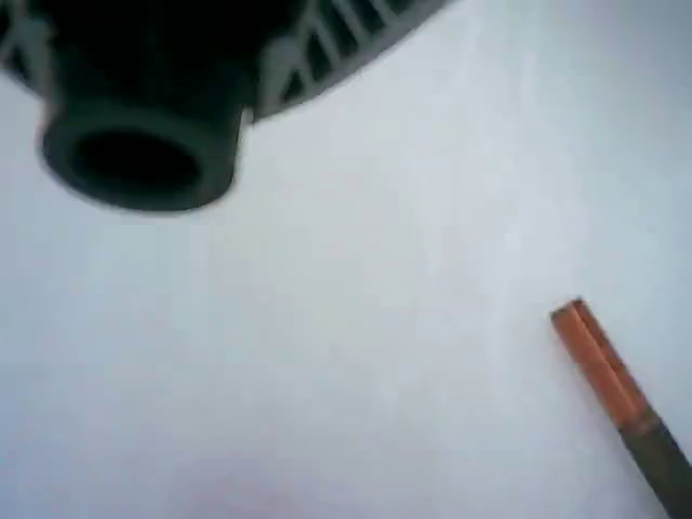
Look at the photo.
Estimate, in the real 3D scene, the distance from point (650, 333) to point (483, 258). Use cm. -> 8.2 cm
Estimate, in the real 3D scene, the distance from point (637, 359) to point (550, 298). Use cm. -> 4.8 cm
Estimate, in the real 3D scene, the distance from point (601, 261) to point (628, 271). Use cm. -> 1.3 cm
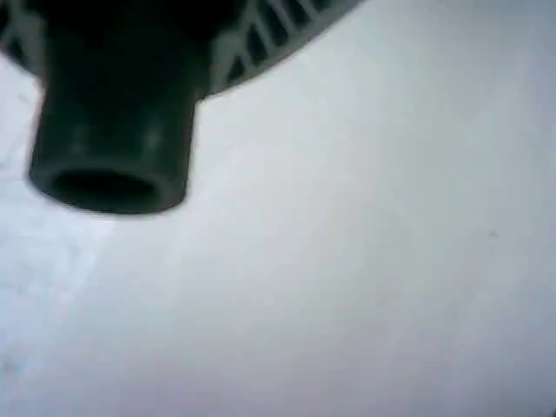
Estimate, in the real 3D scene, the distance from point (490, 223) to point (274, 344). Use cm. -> 14.2 cm
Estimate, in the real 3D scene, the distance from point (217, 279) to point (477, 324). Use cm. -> 15.5 cm
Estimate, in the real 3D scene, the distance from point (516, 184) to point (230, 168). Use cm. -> 16.1 cm
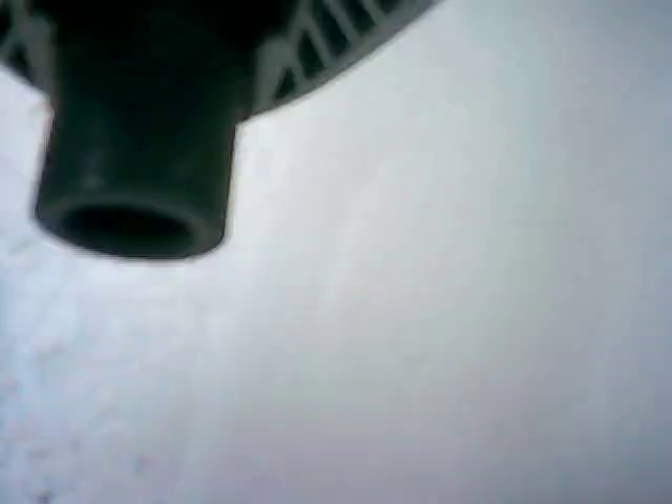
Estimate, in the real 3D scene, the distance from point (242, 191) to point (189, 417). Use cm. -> 10.7 cm
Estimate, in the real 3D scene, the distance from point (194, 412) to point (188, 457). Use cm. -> 2.2 cm
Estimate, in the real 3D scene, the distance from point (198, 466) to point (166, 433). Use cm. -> 2.2 cm
